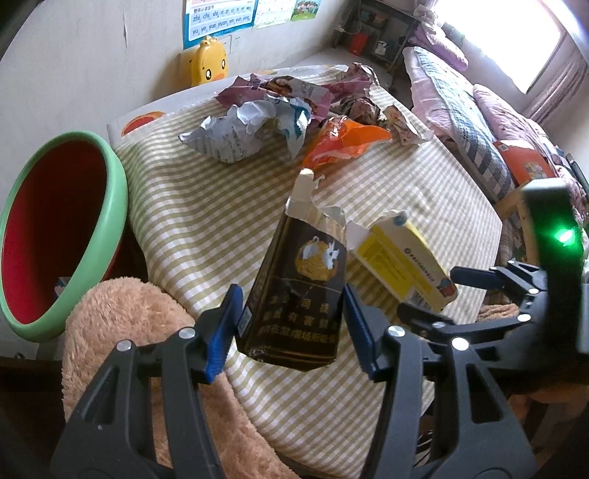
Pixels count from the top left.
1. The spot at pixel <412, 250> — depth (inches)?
The distance between the lens and the spot at pixel <412, 250> is 7.1 inches.
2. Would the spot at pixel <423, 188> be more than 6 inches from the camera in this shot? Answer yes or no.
yes
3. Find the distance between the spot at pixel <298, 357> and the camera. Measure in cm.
The spot at pixel <298, 357> lies at roughly 9.1 centimeters from the camera.
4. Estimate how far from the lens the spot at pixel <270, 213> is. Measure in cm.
From where the picture was taken, the spot at pixel <270, 213> is about 21.9 centimeters away.
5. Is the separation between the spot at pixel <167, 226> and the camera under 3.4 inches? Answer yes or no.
no
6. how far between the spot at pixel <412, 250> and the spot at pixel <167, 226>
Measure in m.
As the crow flies, the spot at pixel <412, 250> to the spot at pixel <167, 226> is 0.210 meters.
